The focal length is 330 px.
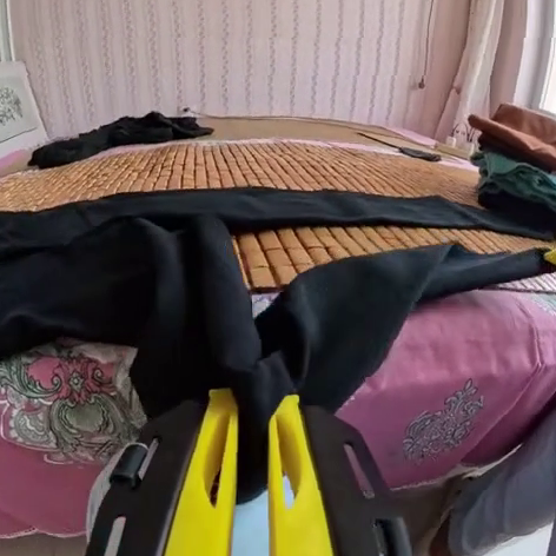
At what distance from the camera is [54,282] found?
1.141 ft

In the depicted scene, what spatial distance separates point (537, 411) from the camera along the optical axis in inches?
19.54

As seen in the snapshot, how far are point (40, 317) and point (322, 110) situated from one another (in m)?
2.818

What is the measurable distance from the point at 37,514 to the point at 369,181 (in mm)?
1079

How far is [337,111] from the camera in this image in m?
2.678

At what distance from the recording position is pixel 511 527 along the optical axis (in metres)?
0.462

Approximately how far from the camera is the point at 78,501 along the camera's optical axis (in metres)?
0.329

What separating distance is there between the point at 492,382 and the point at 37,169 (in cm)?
174.1

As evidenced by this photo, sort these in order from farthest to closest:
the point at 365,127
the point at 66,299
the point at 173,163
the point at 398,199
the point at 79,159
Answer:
the point at 365,127 → the point at 79,159 → the point at 173,163 → the point at 398,199 → the point at 66,299

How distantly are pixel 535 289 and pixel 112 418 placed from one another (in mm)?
678

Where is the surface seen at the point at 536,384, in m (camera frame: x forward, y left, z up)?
(0.433, -0.430, -0.137)

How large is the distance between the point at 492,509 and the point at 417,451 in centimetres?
33.2

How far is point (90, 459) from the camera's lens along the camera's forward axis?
291mm

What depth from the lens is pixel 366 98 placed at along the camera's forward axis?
2.642 metres

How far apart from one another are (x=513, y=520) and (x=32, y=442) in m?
0.863

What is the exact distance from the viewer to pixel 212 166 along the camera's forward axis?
3.179 feet

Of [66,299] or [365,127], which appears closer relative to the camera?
[66,299]

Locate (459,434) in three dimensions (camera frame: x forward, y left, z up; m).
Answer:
(0.448, -0.301, -0.229)

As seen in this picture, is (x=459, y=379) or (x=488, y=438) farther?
(x=488, y=438)

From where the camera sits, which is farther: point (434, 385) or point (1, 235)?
point (1, 235)

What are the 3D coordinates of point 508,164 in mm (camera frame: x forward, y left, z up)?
(867, -672, 388)

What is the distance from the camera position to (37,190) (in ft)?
2.964

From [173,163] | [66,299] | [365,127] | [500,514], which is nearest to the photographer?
[66,299]
